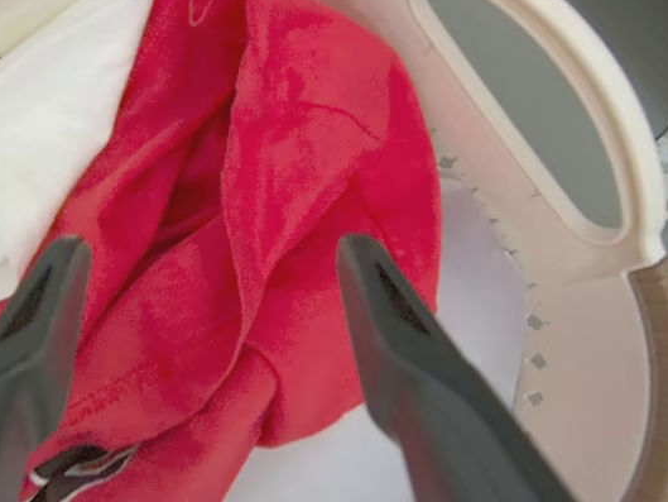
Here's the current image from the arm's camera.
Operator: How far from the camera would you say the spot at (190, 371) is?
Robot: roughly 17.5 centimetres
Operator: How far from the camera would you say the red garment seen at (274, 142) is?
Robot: roughly 16.3 centimetres
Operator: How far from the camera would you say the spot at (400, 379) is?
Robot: roughly 8.3 centimetres
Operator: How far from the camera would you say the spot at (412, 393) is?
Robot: roughly 8.0 centimetres
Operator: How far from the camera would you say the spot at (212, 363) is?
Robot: roughly 17.5 centimetres
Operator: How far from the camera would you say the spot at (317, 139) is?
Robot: roughly 17.0 centimetres
